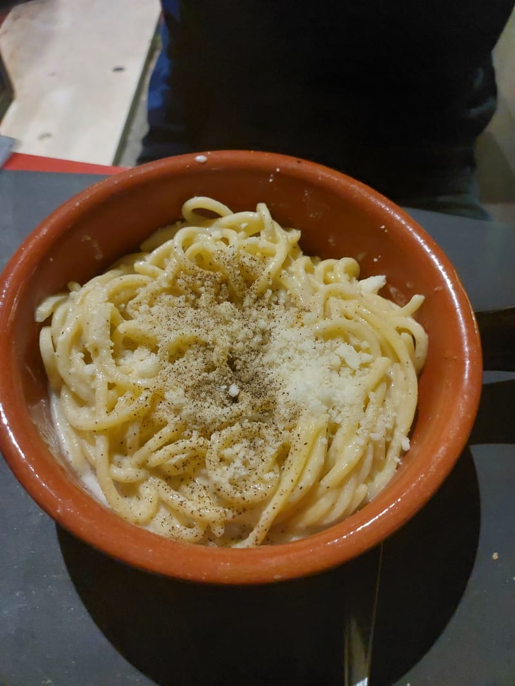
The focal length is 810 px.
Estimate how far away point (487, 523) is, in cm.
31.2
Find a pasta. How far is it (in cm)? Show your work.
Pixel: (230, 381)
Edges: (44, 359), (414, 403)
Apparent size = sqrt((414 - 44)**2 + (403 - 359)**2) = 373 px
Physical size ~ 14.0 cm
Depth = focal length * physical size / apparent size = 810 * 14.0 / 373 = 30.4 cm
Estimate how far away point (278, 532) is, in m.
0.291
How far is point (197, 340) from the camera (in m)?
0.311
